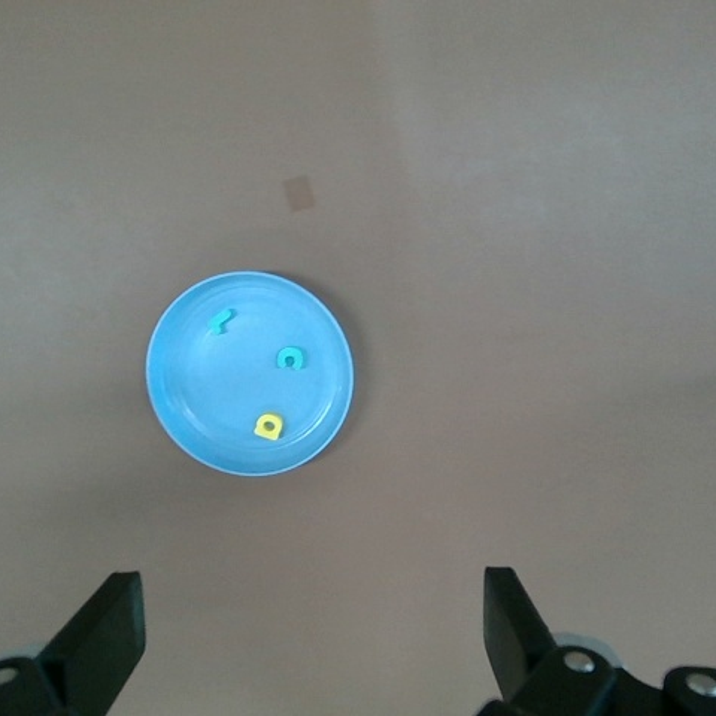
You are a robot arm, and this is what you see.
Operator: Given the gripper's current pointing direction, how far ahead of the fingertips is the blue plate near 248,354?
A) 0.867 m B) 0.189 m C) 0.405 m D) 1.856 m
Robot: C
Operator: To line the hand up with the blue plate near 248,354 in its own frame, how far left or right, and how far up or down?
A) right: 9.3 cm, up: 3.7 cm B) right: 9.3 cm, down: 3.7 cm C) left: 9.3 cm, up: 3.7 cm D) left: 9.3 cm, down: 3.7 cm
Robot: C
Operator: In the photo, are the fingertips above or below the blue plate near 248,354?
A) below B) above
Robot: A
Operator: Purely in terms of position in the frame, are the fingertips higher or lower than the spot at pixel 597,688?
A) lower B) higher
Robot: B
